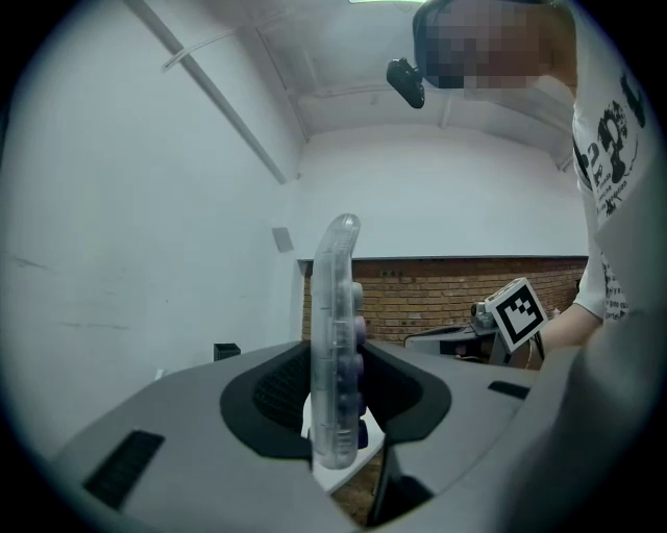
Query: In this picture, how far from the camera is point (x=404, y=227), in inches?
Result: 52.1 inches
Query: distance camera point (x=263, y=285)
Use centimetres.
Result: 123.5 centimetres
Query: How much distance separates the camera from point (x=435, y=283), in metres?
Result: 1.294 metres
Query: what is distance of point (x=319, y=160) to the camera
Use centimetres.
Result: 173.4 centimetres
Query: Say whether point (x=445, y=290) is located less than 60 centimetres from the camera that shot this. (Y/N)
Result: N
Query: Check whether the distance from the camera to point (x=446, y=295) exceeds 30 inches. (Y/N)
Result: Y
